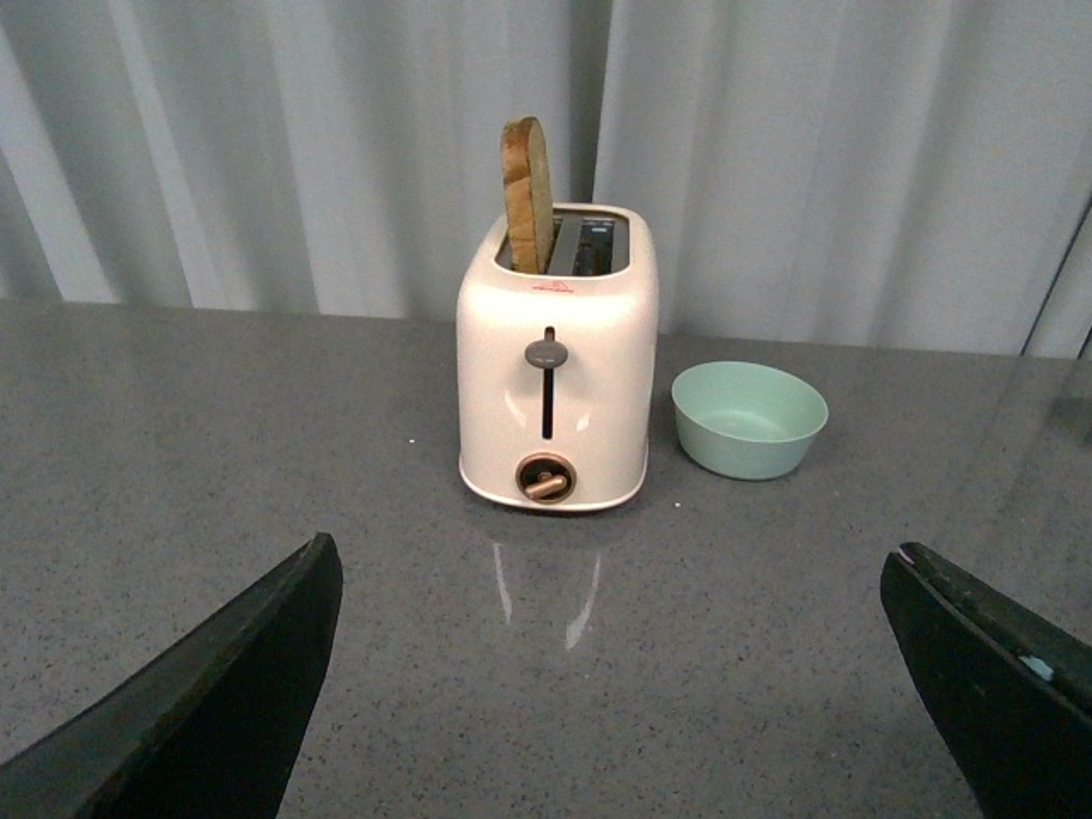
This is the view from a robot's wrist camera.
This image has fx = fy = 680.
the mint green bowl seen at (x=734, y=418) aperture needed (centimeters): 11.4
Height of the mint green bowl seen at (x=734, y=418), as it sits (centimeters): 4.7
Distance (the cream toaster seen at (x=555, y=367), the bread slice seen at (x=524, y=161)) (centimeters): 13.7
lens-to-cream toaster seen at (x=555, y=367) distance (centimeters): 38.2
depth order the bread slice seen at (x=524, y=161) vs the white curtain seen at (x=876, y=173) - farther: white curtain
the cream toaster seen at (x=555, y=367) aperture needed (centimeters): 11.9
